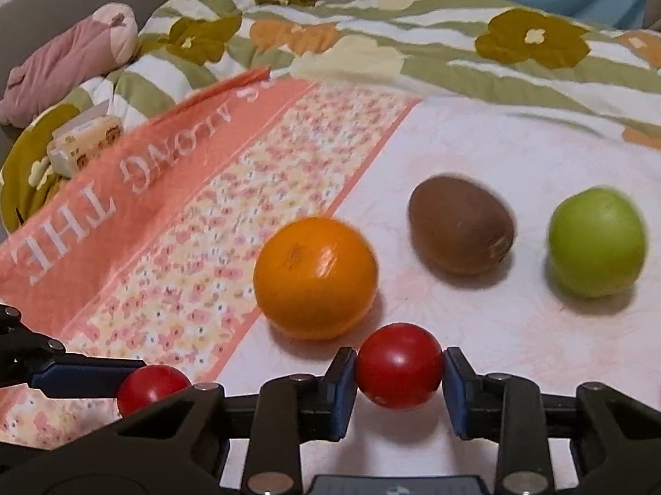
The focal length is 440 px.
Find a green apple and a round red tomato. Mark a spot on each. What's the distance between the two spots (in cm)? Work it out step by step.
Green apple: pixel (598, 247), depth ≈ 18.3 cm
Round red tomato: pixel (401, 365), depth ≈ 13.0 cm
Difference in the image plane ≈ 9.8 cm
Depth difference = 18.3 − 13.0 = 5.3 cm
Total distance = √(difference in the image plane² + depth difference²) = √(9.8² + 5.3²) = 11.1 cm
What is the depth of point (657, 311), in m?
0.198
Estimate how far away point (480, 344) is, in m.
0.196
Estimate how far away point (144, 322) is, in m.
0.212
